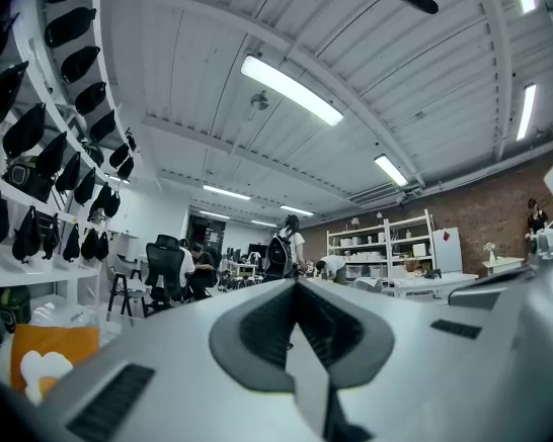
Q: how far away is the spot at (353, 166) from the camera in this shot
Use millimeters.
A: 2873 millimeters
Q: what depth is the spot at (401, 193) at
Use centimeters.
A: 315.2 centimeters
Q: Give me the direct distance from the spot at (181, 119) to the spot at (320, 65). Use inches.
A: 90.5 inches
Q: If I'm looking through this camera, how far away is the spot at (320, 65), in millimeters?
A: 1036 millimeters
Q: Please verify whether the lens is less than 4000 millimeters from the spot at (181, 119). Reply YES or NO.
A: YES
